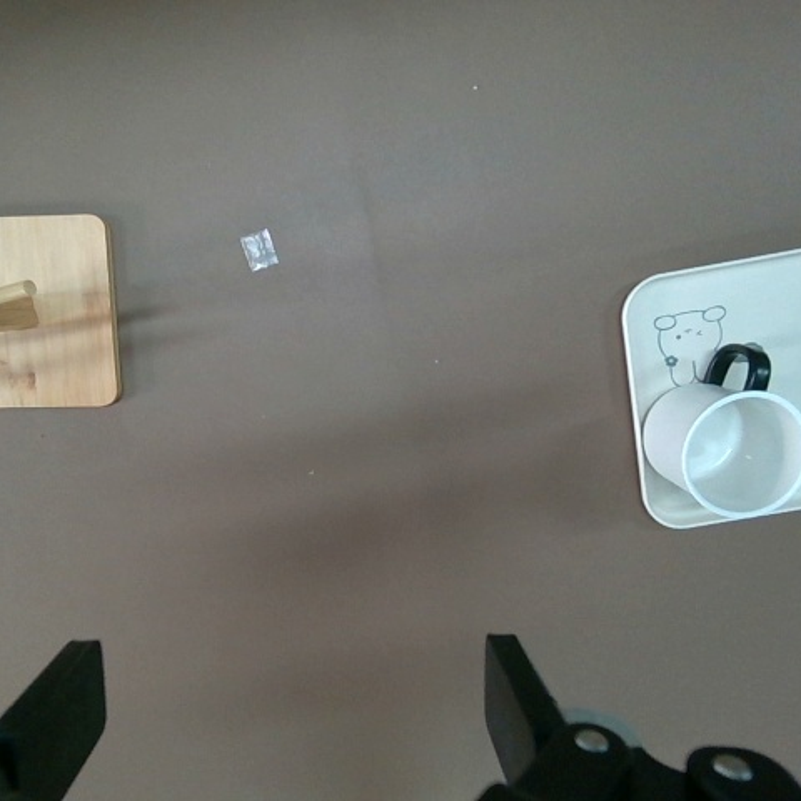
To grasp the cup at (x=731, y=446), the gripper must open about 9.4 cm.
